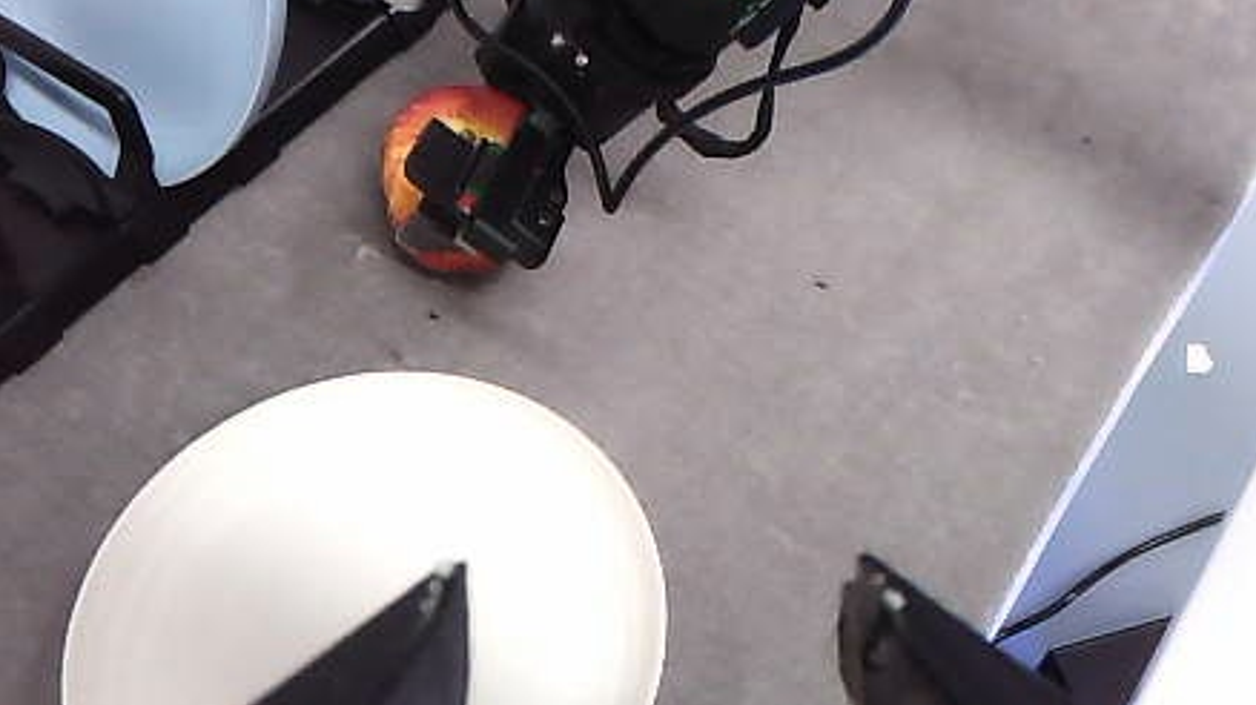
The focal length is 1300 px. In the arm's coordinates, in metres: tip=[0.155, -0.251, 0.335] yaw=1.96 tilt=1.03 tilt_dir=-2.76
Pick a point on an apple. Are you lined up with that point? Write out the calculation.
Apple: at (408, 144)
Spot straight below the gripper: below the picture
Gap right in the picture ≈ -0.101 m
Gap up in the picture ≈ 0.334 m
Picture right, in the arm's axes = (cos(yaw), sin(yaw)) = (cos(1.96), sin(1.96)) = (-0.379, 0.925)
Picture up, in the arm's axes = (-sin(yaw), cos(yaw)) = (-0.925, -0.379)
Move = gap right × picture right + gap up × picture up = -0.101 × (-0.379, 0.925) + 0.334 × (-0.925, -0.379) = (-0.271, -0.220) m
Target = tip + move = (0.155, -0.251) + (-0.271, -0.220) = (-0.116, -0.471) m
Length of the move = √((-0.271)² + (-0.220)²) = 0.349 m
Lined up (within 0.02 m)? 0.349 ≥ 0.02, so no
